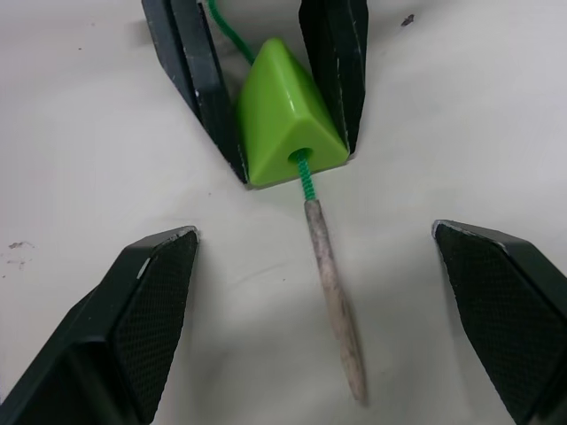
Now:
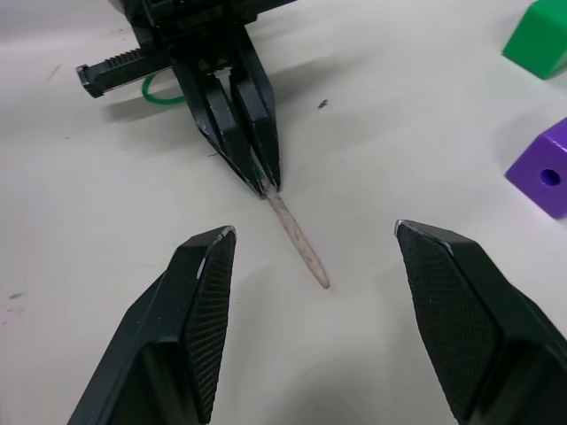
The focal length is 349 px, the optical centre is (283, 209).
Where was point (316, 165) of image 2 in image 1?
[400, 101]
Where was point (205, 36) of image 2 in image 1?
out of view
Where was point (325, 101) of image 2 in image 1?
[411, 16]
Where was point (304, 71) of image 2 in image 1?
out of view
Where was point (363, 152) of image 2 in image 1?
[464, 88]
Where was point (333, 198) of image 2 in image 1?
[421, 149]
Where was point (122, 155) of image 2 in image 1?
[147, 73]
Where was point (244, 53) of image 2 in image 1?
out of view
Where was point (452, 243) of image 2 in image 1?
on the gripper
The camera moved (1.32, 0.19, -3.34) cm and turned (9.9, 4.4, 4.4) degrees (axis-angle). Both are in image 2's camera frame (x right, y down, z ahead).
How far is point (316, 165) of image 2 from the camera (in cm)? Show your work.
Same point in image 1: (400, 101)
Lens distortion: small
Corrected for the turn = (400, 101) rotated by (-9.9, -4.4, -4.4) degrees = (361, 159)
Parallax in x = 361 − 316 = 45 px
Pixels from centre = 361 − 283 = 78 px
Depth = (focal length × move right − pixels from centre × move ahead) ÷ parallax = (349 × 1.32 − 78 × (-3.34)) ÷ 45 = (460.68 − (-260.52)) ÷ 45 = 721.2 ÷ 45 = 16.0 cm
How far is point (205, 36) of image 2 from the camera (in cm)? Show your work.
Same point in image 1: out of view, so can't triangulate
Depth ≈ 15.0 cm
